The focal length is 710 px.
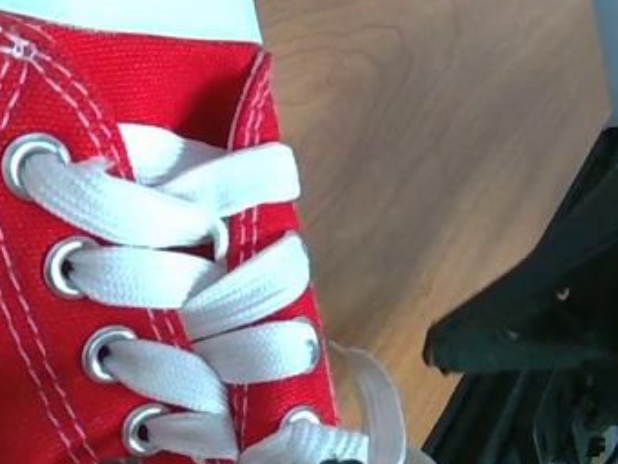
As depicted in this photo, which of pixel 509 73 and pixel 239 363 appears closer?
pixel 239 363

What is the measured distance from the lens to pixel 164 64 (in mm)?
115

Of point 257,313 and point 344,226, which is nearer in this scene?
point 257,313

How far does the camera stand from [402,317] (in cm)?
27.0

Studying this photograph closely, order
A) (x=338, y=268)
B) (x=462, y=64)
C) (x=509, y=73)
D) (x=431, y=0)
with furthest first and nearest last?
(x=509, y=73) → (x=462, y=64) → (x=431, y=0) → (x=338, y=268)

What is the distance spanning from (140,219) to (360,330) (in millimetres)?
149

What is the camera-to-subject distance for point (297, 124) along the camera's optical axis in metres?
0.221

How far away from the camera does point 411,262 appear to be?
28.0 centimetres

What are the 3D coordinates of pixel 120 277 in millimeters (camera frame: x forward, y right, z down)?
(106, -29, 7)

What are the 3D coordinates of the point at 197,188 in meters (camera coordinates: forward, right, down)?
(0.116, -0.018, -0.007)

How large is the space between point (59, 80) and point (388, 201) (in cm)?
18.2

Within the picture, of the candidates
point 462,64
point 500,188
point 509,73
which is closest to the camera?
point 462,64

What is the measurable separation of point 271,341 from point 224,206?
0.024 m

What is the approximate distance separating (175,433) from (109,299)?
2.6 centimetres

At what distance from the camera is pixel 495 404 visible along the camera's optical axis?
34.3cm

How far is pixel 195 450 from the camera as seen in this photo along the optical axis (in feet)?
0.375

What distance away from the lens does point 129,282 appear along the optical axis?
0.351ft

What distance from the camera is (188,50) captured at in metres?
0.118

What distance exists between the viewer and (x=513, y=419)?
354 mm

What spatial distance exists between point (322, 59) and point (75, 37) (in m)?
0.144

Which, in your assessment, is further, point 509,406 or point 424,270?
point 509,406

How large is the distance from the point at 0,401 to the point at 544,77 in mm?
414

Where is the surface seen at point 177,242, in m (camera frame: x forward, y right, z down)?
(0.114, -0.021, 0.002)
